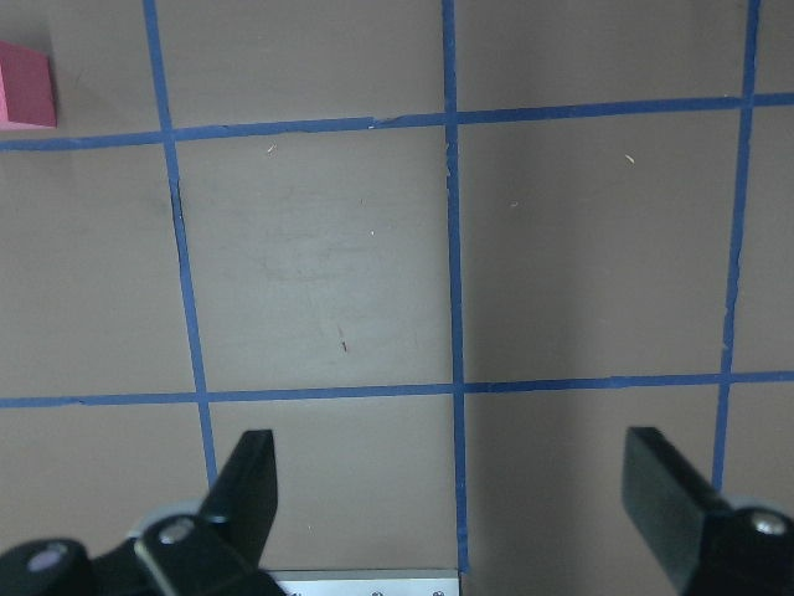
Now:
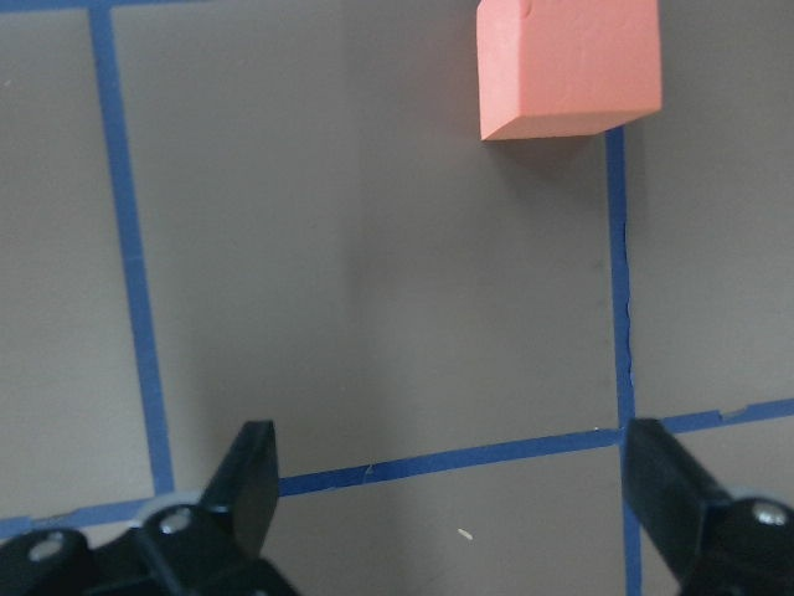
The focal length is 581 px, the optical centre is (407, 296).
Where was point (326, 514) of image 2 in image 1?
[541, 139]
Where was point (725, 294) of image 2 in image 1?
out of view
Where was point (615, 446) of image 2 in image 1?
[737, 113]
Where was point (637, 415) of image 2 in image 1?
[755, 92]
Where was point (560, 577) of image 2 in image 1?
[686, 202]
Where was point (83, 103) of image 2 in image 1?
out of view
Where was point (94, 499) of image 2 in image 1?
[406, 114]
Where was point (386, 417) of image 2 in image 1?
[585, 77]
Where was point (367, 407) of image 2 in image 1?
[574, 69]
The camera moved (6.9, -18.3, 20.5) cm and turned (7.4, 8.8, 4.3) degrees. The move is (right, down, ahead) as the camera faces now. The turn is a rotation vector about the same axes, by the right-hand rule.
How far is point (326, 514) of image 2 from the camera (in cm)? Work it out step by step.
In image 1: (541, 139)
Lens distortion: small
Without the rotation = (541, 139) rotated by (-7.4, -8.8, -4.3) degrees = (439, 214)
Shift in y = 214 - 514 = -300 px
Pixels from centre = 214 - 296 = -82 px
Depth = (focal length * move down - pixels from centre * move ahead) / shift = (581 * (-18.3) - (-82) * 20.5) / (-300) = (-10632.3 - (-1681)) / (-300) = -8951.3 / (-300) = 29.8 cm
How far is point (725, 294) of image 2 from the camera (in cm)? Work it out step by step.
In image 1: out of view, so can't triangulate
Depth: about 31.5 cm
